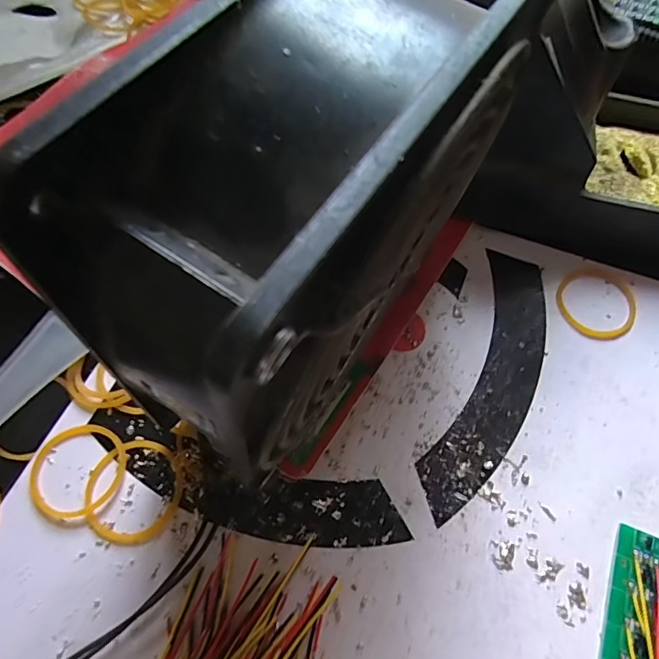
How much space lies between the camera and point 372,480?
0.533 feet

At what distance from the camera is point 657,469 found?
167 millimetres

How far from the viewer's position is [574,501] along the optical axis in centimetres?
16.2

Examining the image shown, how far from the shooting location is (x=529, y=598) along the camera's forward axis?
14.7cm

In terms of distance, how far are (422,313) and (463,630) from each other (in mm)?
108

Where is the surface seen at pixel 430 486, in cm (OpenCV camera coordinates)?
(3.4, 5.3, 16.3)

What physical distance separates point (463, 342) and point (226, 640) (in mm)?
126

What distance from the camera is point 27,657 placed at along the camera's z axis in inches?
5.34

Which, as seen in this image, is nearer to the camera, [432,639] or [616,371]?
[432,639]

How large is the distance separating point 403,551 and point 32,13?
0.312 m

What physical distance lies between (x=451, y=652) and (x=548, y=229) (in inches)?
6.40

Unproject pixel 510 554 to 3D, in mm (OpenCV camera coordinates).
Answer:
(57, 71, 153)

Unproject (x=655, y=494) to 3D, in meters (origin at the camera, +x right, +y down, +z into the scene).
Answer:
(0.110, 0.056, 0.163)

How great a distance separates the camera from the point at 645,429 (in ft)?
0.569

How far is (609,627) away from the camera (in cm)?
14.6

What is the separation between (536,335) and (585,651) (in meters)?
0.104

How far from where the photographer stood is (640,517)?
0.160 metres

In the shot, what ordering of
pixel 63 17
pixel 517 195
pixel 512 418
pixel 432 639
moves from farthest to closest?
pixel 63 17, pixel 517 195, pixel 512 418, pixel 432 639

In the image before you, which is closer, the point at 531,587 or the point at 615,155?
the point at 531,587

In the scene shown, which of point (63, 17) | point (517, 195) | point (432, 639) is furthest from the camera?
point (63, 17)

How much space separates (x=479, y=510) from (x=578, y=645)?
0.044m

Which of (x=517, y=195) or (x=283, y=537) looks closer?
(x=283, y=537)

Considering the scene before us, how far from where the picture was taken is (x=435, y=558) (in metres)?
0.151
